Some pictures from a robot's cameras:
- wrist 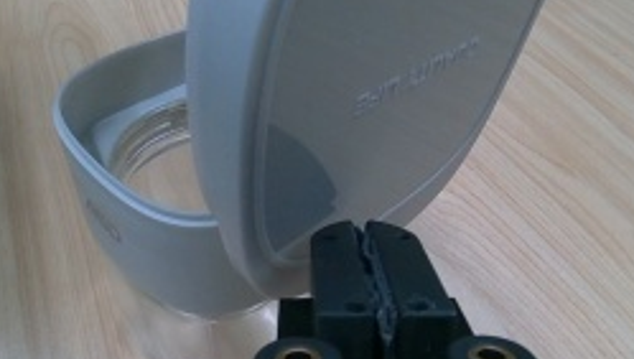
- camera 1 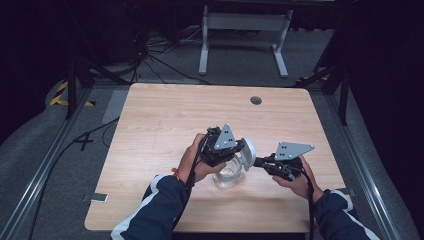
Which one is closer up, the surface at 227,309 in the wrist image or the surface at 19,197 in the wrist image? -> surface at 227,309 in the wrist image
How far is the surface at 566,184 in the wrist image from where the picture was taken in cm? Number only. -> 29
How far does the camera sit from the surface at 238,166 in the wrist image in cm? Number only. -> 8
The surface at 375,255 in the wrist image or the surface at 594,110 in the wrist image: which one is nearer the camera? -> surface at 375,255 in the wrist image
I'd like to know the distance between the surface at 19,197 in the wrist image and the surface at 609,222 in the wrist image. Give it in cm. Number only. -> 29
